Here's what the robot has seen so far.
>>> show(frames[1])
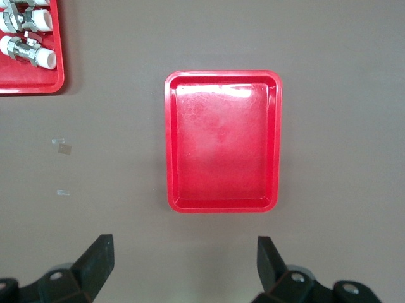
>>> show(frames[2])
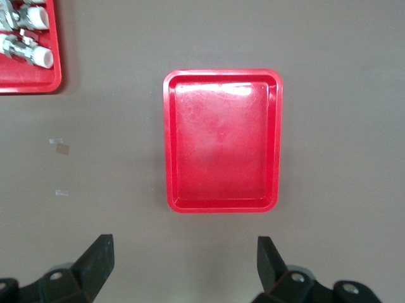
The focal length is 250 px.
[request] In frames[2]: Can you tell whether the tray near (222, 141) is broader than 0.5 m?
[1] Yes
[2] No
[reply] [2] No
